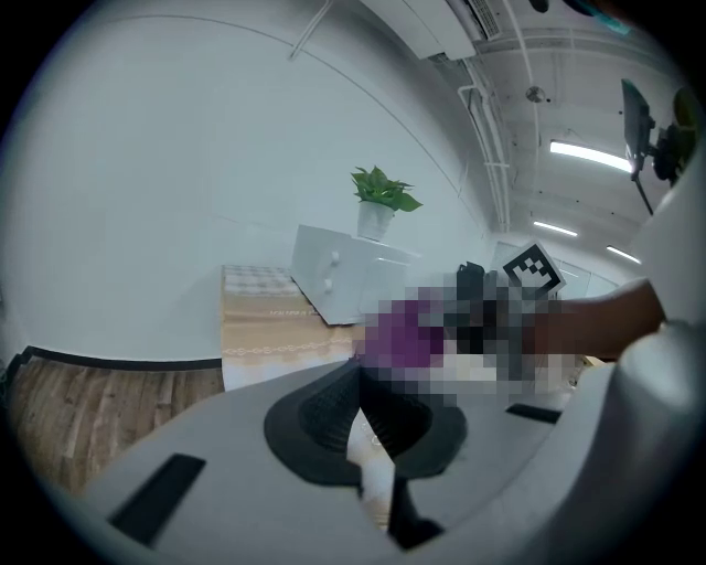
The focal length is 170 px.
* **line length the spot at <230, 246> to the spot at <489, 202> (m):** 5.45
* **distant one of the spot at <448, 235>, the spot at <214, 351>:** spot at <448, 235>
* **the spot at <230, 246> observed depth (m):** 0.76
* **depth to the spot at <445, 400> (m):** 0.06
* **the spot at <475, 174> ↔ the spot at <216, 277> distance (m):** 4.07
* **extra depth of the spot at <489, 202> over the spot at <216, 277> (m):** 2.79
